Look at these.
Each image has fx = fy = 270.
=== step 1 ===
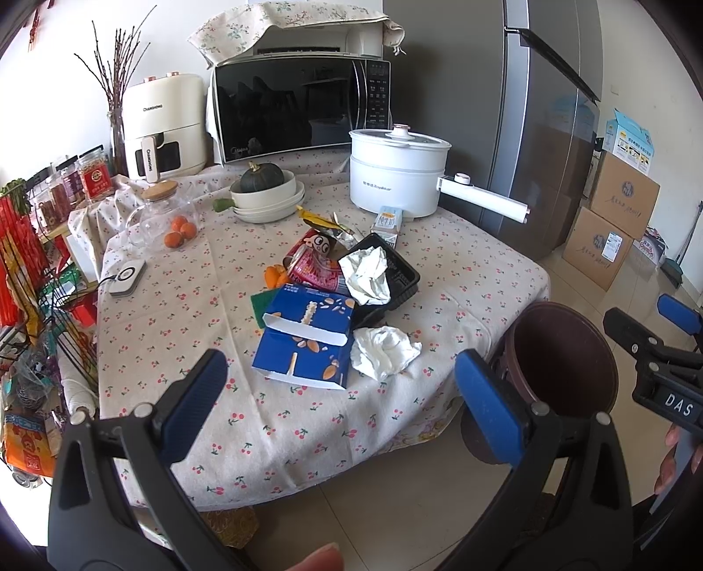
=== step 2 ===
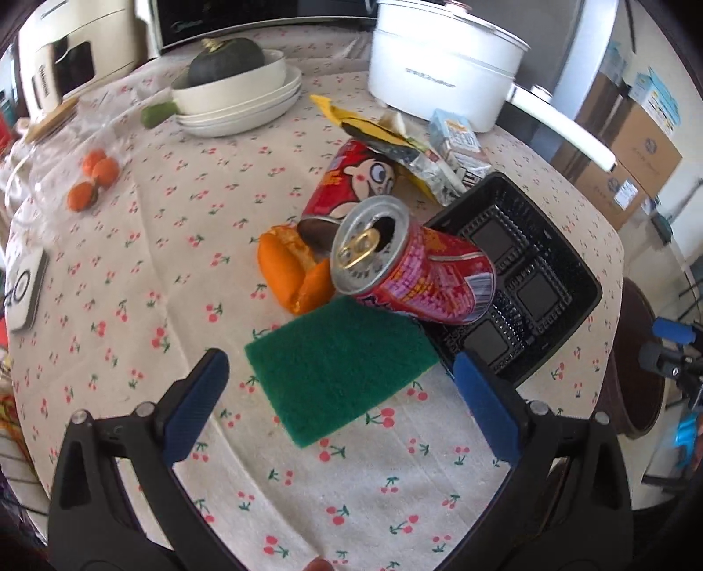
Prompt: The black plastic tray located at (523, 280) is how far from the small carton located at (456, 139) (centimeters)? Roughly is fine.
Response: 16 cm

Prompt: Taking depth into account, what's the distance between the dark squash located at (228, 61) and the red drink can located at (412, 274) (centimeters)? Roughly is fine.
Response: 31 cm

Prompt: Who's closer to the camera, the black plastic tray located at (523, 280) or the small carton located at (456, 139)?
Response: the black plastic tray

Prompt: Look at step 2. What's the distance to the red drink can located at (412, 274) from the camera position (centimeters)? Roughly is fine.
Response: 10 cm

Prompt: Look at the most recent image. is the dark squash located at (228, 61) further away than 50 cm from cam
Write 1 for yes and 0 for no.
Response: 0

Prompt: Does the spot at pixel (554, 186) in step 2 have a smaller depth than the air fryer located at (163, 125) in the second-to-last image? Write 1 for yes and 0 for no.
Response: 1

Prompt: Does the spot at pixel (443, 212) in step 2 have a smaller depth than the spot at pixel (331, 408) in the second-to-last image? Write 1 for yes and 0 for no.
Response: 1

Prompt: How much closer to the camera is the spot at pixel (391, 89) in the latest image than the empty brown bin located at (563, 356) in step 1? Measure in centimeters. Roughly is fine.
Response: 10 cm

